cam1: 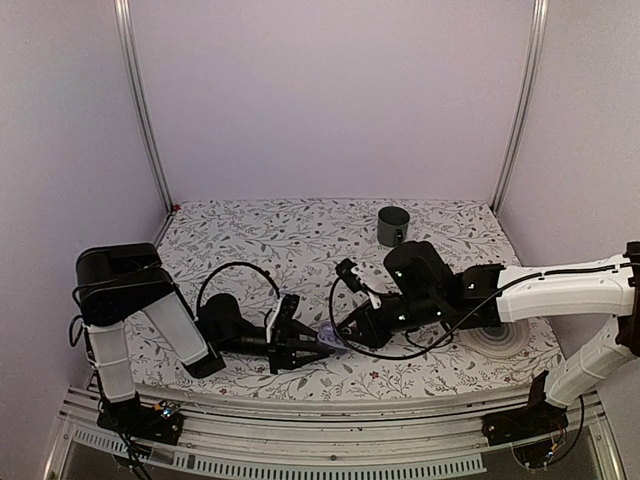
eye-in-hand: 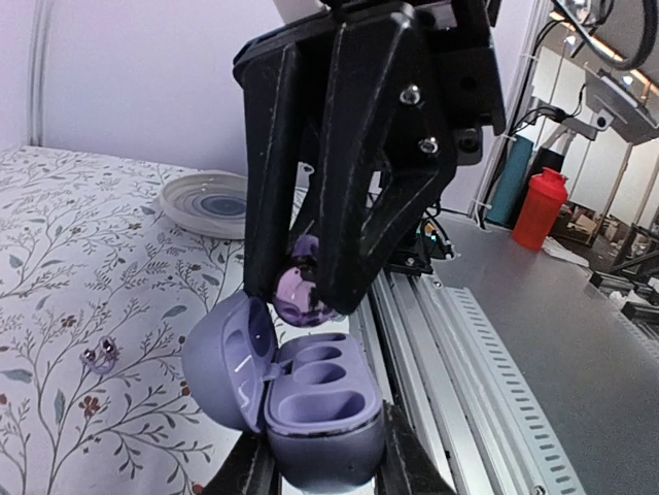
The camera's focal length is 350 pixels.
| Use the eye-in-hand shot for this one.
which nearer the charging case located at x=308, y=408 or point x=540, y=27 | The charging case located at x=308, y=408 |
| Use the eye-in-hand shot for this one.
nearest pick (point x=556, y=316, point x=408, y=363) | Point x=408, y=363 |
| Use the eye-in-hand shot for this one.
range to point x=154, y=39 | 0.54 metres |
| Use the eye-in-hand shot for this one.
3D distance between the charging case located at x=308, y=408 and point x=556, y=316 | 0.48 metres |
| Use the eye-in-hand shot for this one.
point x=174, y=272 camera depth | 0.33 metres |
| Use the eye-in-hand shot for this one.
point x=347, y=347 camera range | 0.10 metres |
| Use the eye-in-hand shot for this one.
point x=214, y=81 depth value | 0.59 metres |
